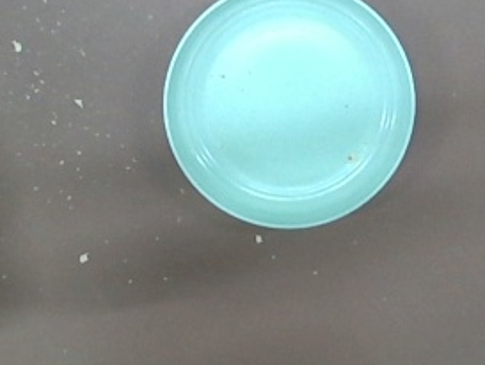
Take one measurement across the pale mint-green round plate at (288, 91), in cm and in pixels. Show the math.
Real size ≈ 19.9 cm
Edge pixels: (164, 103), (414, 103)
Size in the image = 414 − 164 = 250 px
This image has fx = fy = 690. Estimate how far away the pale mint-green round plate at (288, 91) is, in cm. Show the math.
Distance from the camera = focal length × real size ÷ size in the image = 690 × 19.9 ÷ 250 = 54.9 cm
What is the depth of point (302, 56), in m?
0.554
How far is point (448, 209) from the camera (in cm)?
58.9
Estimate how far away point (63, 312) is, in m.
0.603
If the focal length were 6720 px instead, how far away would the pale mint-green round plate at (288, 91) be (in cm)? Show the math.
Distance from the camera = focal length × real size ÷ size in the image = 6720 × 19.9 ÷ 250 = 534.9 cm
